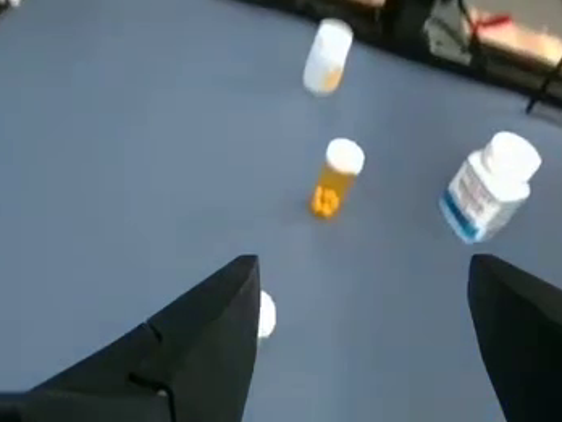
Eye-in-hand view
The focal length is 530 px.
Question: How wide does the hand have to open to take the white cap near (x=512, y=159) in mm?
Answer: Around 38 mm

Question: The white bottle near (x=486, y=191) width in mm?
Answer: Around 56 mm

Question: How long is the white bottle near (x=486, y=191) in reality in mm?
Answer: Around 89 mm

